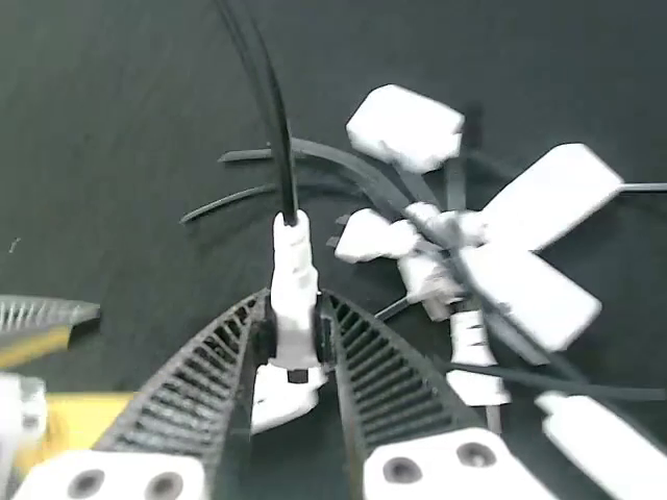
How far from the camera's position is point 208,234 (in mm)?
276

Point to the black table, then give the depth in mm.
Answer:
(105, 125), 336 mm

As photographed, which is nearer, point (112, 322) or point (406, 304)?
point (406, 304)

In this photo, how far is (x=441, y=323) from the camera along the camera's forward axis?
0.732ft

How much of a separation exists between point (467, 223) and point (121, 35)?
31.2 centimetres

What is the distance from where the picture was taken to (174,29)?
1.177 ft

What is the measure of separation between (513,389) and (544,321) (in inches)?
1.37

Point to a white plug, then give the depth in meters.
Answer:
[293,261], 0.123 meters

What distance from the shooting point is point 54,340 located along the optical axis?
20.1 centimetres

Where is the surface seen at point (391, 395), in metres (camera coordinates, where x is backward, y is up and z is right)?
(-0.092, -0.030, 0.012)

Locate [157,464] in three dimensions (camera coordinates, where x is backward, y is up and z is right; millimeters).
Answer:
(-74, -35, -27)

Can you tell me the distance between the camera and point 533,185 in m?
0.216

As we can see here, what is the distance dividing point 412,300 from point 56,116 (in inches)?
11.77

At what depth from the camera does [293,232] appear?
11.9 centimetres

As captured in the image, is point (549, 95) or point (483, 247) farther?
point (549, 95)

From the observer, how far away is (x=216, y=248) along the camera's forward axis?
0.271 metres

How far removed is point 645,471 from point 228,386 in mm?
153

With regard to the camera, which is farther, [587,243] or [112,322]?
[112,322]

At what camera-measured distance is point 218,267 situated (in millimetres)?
266
